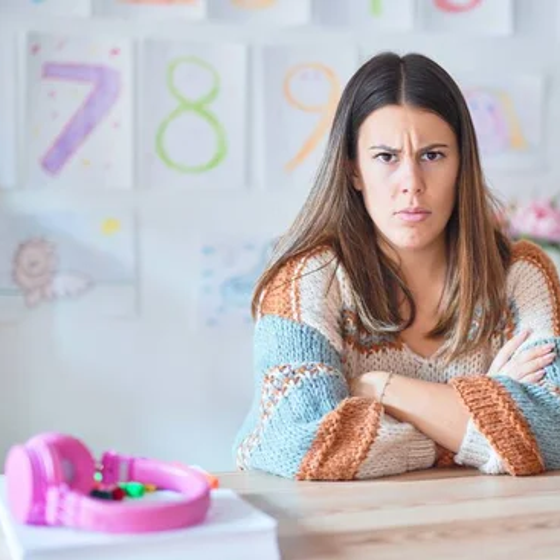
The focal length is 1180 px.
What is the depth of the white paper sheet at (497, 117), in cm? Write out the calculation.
Opposite edges: (503, 75), (503, 171)
True size ~ 27.0 cm
Apparent size = 171 - 75 = 96 px
Distance = focal length * true size / apparent size = 1180 * 27.0 / 96 = 331.9 cm
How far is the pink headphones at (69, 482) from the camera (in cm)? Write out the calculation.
Opposite edges: (5, 473), (211, 494)
True size ~ 17.4 cm
Apparent size = sqrt((211 - 5)**2 + (494 - 473)**2) = 207 px
Distance = focal length * true size / apparent size = 1180 * 17.4 / 207 = 99.2 cm
